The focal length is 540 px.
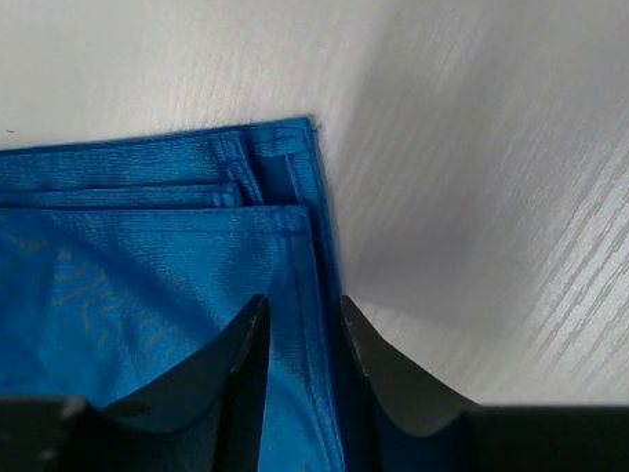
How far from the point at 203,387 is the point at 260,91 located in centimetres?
8.6

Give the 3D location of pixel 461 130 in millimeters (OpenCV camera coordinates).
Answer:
(35, -25, 131)

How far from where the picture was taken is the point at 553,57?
0.392 feet

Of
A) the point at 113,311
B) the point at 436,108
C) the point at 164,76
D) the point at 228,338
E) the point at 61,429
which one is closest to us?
the point at 61,429

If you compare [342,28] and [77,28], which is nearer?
[342,28]

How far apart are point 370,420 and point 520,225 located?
0.08 meters

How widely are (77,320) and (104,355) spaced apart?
0.02 m

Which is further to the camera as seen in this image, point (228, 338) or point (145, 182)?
point (145, 182)

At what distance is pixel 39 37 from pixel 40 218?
58mm

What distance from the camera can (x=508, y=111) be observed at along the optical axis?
0.13 m

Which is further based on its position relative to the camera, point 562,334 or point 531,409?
point 562,334

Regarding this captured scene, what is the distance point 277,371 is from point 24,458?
0.14 m

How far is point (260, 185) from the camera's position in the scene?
0.498ft

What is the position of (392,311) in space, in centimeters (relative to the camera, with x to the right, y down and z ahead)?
(2.2, 2.1, 15.4)

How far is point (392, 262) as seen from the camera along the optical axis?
148mm

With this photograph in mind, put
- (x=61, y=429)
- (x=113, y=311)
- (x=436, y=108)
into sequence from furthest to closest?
(x=113, y=311) > (x=436, y=108) > (x=61, y=429)

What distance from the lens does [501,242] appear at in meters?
0.14

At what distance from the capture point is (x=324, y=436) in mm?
174

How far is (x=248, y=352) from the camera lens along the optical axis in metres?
0.10

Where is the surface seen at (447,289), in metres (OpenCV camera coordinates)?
(0.036, 0.014, 0.146)

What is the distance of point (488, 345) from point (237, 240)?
7.7cm

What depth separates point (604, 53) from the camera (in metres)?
0.12

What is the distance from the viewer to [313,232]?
0.15 metres
